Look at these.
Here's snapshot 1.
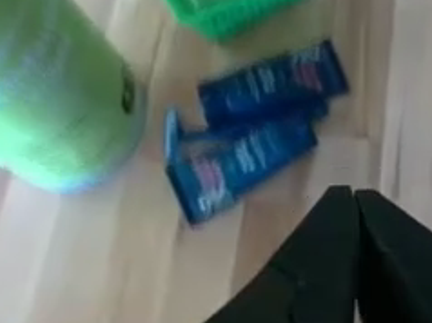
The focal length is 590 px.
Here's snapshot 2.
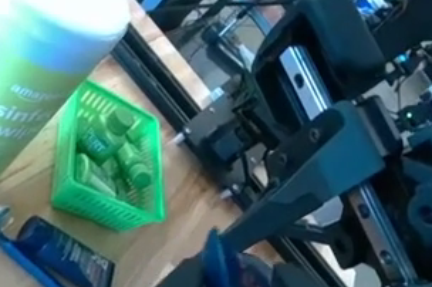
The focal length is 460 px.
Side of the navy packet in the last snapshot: left.
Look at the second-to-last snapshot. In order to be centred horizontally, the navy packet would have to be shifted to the left.
